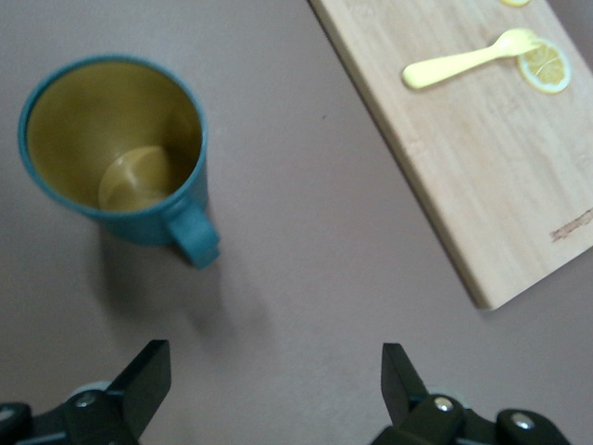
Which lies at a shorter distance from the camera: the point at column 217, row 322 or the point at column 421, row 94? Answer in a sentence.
Between the point at column 217, row 322 and the point at column 421, row 94, the one closer to the camera is the point at column 217, row 322.

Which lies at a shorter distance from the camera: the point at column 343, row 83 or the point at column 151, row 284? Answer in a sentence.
Between the point at column 343, row 83 and the point at column 151, row 284, the one closer to the camera is the point at column 151, row 284.

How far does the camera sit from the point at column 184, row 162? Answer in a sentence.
As far as I can tell, the point at column 184, row 162 is 26.7 centimetres from the camera.

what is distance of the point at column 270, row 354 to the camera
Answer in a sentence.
From where the picture was taken, the point at column 270, row 354 is about 25.2 centimetres away.

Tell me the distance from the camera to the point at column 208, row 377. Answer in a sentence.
Relative to the camera, the point at column 208, row 377 sits at a depth of 24.0 centimetres.

